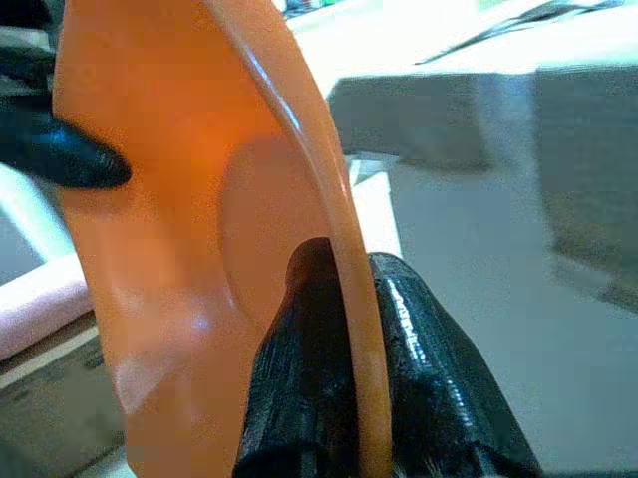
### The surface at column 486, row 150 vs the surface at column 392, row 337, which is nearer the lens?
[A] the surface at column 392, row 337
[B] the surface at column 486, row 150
A

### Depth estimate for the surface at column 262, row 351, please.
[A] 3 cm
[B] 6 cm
B

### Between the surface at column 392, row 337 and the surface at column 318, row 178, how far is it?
3 cm

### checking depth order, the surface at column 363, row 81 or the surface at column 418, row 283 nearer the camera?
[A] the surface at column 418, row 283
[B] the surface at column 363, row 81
A

